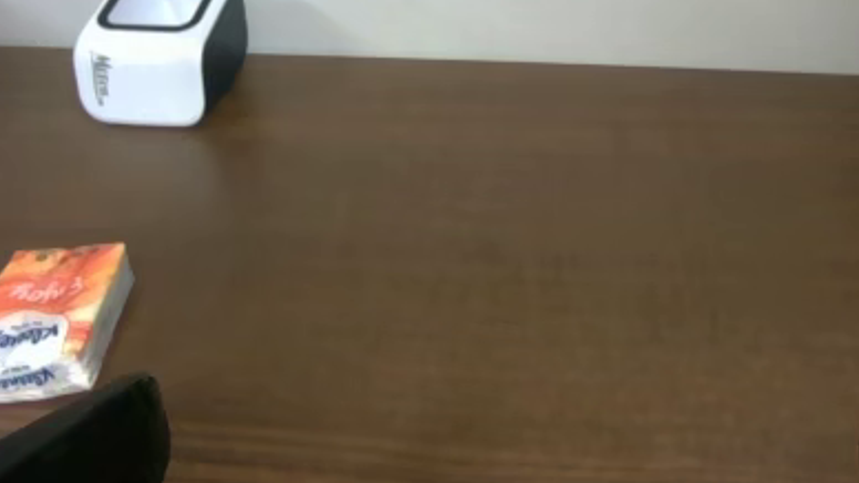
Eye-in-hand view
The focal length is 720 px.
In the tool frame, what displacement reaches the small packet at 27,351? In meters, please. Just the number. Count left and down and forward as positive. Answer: (+0.19, +0.12, +0.15)
